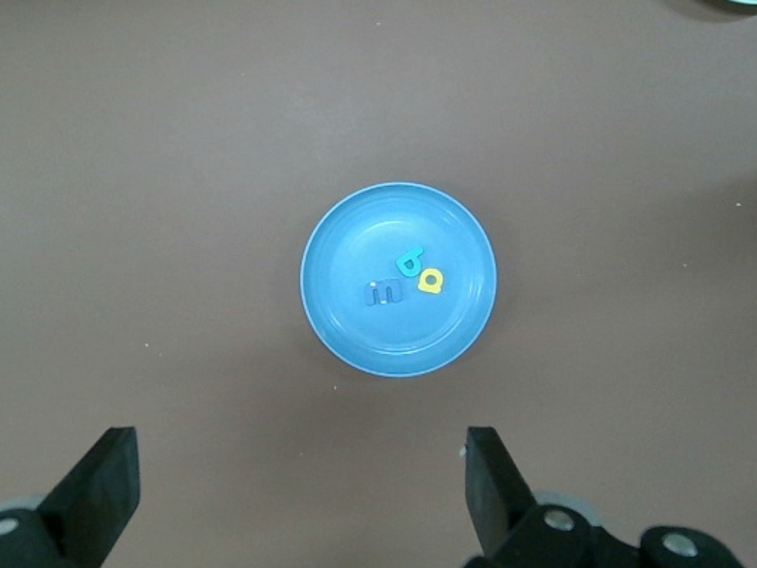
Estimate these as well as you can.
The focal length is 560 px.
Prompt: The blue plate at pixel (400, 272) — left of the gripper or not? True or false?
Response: false

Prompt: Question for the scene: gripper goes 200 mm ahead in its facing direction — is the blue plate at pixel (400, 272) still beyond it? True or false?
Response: true

